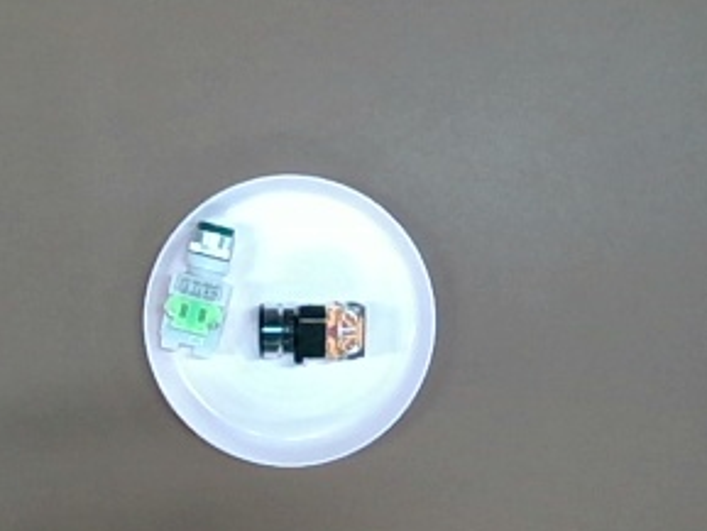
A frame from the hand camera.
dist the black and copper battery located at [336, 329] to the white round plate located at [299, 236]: 0.067m
